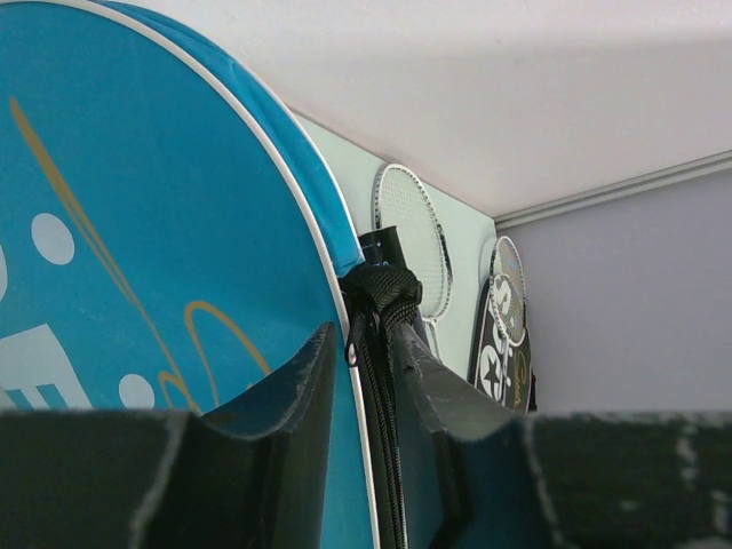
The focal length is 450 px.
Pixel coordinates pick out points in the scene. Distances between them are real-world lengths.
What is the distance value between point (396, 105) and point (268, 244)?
17.40 inches

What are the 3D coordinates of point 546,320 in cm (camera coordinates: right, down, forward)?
(39.1, 9.5, 99.0)

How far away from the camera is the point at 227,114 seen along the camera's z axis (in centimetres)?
13.8

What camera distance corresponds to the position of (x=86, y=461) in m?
0.032

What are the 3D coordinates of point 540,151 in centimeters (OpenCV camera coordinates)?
(27.3, -20.2, 71.1)

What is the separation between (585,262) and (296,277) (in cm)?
93.7

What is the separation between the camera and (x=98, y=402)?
20.5cm

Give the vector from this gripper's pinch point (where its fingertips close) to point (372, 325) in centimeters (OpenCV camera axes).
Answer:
(0.3, -0.2, 0.3)

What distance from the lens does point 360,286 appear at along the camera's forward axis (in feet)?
0.492

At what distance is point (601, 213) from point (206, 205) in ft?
3.155

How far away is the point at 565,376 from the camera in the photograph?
95.3 centimetres

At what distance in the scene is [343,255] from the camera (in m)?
0.150

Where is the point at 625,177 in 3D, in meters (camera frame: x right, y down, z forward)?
(0.504, -0.198, 0.876)

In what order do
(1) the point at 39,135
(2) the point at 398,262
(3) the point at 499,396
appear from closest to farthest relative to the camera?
(1) the point at 39,135 < (2) the point at 398,262 < (3) the point at 499,396

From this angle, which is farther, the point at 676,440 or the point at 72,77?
the point at 72,77

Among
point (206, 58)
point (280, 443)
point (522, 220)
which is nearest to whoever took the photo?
point (280, 443)

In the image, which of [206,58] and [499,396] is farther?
[499,396]

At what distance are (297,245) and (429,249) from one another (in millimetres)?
583

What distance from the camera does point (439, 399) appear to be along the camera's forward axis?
0.082m

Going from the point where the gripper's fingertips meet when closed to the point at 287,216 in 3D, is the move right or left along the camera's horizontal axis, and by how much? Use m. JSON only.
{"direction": "left", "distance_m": 0.025}

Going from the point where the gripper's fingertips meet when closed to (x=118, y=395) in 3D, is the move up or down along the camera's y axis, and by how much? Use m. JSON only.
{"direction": "down", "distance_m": 0.035}

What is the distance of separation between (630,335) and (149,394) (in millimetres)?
933

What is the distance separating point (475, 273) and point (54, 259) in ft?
2.458

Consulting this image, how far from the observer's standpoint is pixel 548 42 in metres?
0.457

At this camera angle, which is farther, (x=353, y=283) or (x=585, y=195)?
(x=585, y=195)

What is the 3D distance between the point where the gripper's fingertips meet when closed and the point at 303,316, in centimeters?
2.2

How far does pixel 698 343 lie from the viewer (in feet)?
2.693
